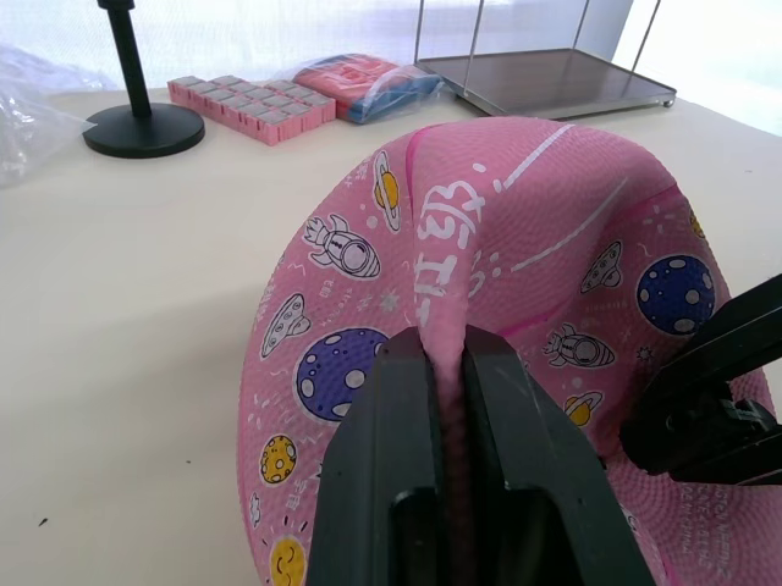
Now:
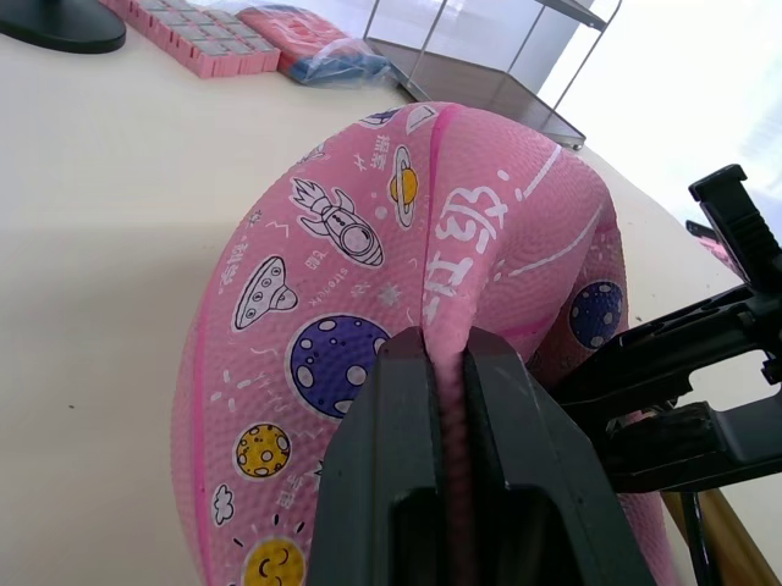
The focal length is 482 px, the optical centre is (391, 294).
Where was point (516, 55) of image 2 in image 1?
[579, 26]
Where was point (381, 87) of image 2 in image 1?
[440, 103]
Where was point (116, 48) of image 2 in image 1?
[198, 141]
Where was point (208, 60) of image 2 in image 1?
[272, 128]
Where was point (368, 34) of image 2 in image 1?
[418, 57]
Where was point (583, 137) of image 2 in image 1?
[673, 91]
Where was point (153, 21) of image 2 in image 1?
[224, 108]
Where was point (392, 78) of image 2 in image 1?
[449, 92]
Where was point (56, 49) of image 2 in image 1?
[153, 157]
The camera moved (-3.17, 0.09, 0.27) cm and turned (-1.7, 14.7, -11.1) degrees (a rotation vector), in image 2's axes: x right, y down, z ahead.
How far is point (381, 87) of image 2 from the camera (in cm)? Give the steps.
In image 1: (440, 103)
Lens distortion: small
With the camera's turn undone = (440, 103) rotated by (1.7, -14.7, 11.1) degrees = (354, 88)
Shift in x = 354 − 381 = -27 px
Pixels from centre = 354 − 391 = -37 px
Depth = (focal length × move right − pixels from centre × move ahead) / shift = (482 × (-3.17) − (-37) × 0.27) / (-27) = (-1527.94 − (-9.99)) / (-27) = -1517.95 / (-27) = 56.2 cm
